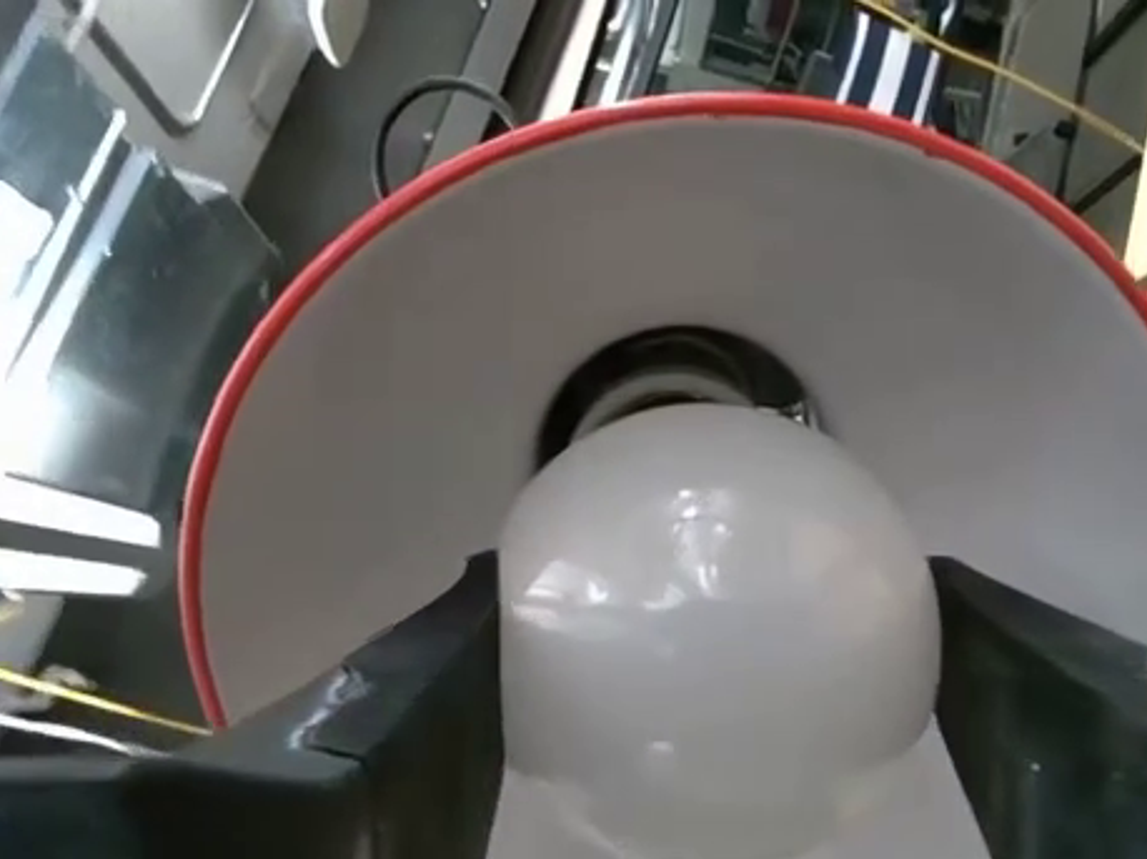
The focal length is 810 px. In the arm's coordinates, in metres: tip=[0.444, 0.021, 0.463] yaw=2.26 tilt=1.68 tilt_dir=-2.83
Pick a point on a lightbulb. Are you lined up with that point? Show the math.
Lightbulb: pixel (714, 602)
Going straight down, the gripper lands at: (726, 591)
Offset right in the picture ≈ 0.001 m
Offset up in the picture ≈ -0.024 m
Picture right, in the arm's axes = (cos(yaw), sin(yaw)) = (cos(2.26), sin(2.26)) = (-0.636, 0.772)
Picture up, in the arm's axes = (-sin(yaw), cos(yaw)) = (-0.772, -0.636)
Move = offset right × picture right + offset up × picture up = 0.001 × (-0.636, 0.772) + (-0.024) × (-0.772, -0.636) = (0.018, 0.016) m
Target = tip + move = (0.444, 0.021) + (0.018, 0.016) = (0.462, 0.037) m
Length of the move = √(0.018² + 0.016²) = 0.024 m
Lined up (within 0.02 m)? 0.024 ≥ 0.02, so no
